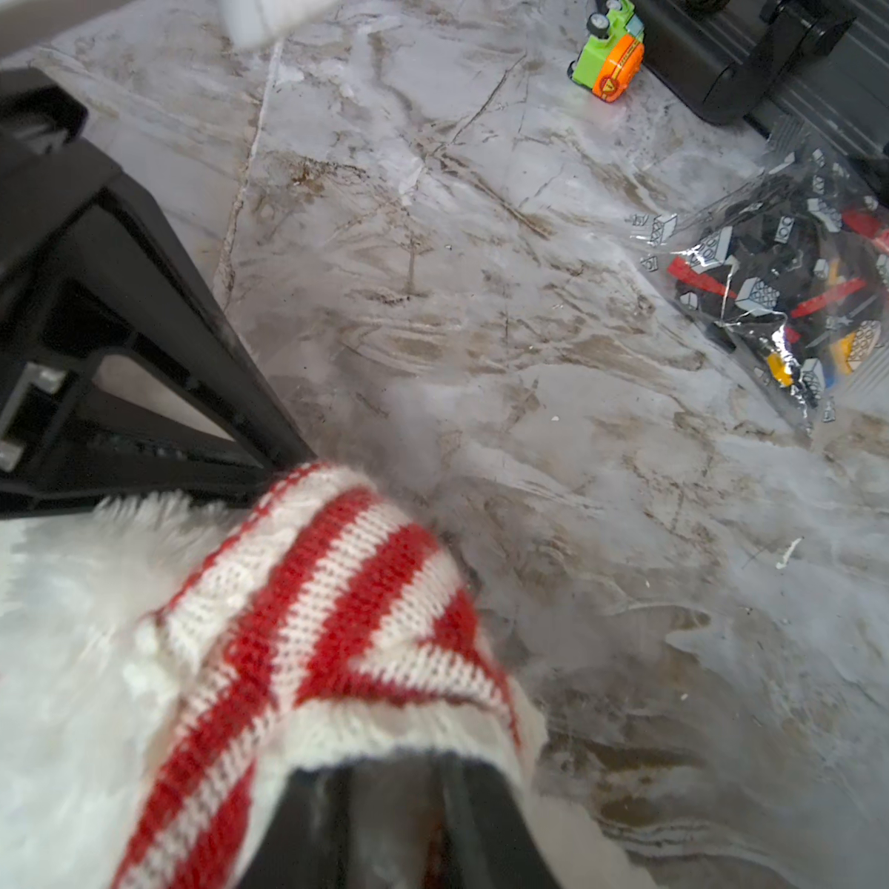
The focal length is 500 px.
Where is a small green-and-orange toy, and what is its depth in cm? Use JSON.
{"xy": [611, 57], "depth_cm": 28.8}
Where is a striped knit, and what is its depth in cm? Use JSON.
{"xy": [320, 634], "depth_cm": 8.6}
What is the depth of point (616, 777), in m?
0.184
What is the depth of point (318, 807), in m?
0.066
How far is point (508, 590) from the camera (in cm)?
20.5
